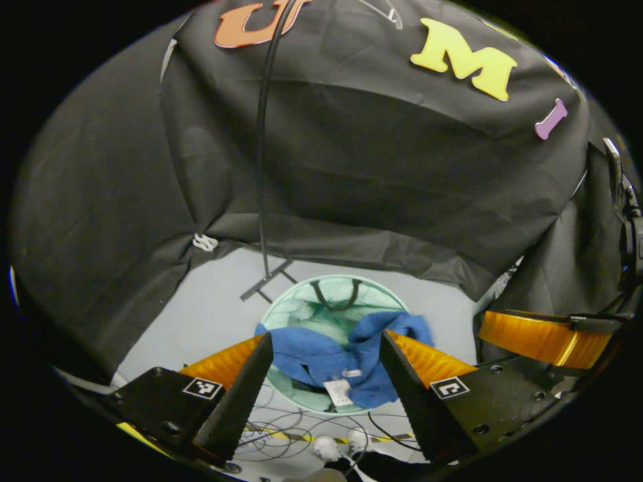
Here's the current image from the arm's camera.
The grey floor at x=210, y=314 and the spot at pixel x=446, y=295 sit about 1118 mm from each other.
Measured point to point, the spot at pixel x=161, y=217 and the spot at pixel x=209, y=186 are 260 mm apart.
Along the camera's viewing axis, the grey floor at x=210, y=314 is 776 mm out.
The spot at pixel x=467, y=373 sits 67 mm from the camera.
The camera depth at the spot at pixel x=209, y=186 is 780 mm.
The spot at pixel x=161, y=217 appears at a camera distance of 701 mm.
